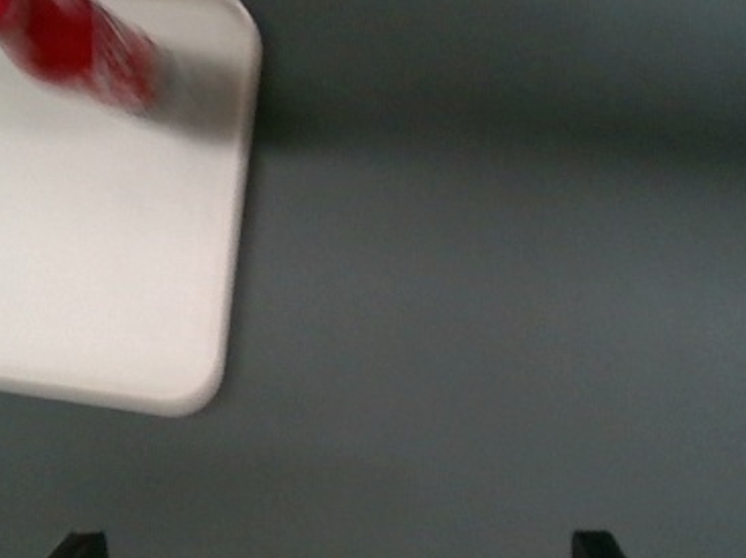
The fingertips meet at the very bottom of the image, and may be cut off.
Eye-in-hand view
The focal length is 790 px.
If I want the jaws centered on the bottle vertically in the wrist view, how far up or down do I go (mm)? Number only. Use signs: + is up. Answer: +146
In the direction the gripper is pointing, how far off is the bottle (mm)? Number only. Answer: 236
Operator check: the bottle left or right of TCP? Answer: left
